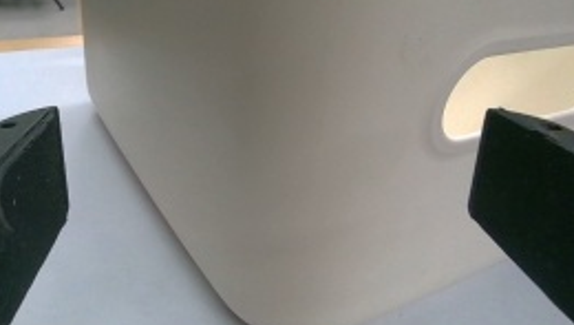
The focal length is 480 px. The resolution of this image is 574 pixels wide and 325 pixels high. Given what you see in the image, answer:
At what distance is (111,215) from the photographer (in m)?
0.239

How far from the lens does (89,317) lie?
18.6 cm

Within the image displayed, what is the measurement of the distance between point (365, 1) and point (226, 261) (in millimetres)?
106

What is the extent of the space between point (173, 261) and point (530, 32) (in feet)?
0.543

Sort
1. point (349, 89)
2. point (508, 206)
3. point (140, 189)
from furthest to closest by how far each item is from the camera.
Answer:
point (140, 189)
point (349, 89)
point (508, 206)

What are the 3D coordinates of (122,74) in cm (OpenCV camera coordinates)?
(-8.6, -4.6, 23.8)

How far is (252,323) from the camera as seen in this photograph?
7.27 inches

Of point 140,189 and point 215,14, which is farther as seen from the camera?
point 140,189

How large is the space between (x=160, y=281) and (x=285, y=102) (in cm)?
11.8

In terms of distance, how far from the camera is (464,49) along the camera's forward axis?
143 millimetres

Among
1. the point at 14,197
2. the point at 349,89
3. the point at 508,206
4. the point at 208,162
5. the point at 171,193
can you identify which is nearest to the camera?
the point at 14,197

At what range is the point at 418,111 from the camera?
145 mm

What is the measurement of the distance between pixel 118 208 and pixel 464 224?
16.3 cm

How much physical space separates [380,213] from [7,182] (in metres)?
0.119

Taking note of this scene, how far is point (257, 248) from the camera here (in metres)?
0.160

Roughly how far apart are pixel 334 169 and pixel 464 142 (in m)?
0.052

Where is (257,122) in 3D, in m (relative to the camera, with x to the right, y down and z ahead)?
(-0.009, -0.011, 0.135)

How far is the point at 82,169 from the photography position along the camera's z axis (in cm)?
26.9

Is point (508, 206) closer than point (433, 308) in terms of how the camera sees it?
Yes

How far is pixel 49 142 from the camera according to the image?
0.277ft

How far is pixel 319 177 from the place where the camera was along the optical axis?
0.463 ft

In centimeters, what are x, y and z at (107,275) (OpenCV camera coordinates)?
(-7.9, 5.0, 20.6)

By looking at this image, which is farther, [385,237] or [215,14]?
[385,237]
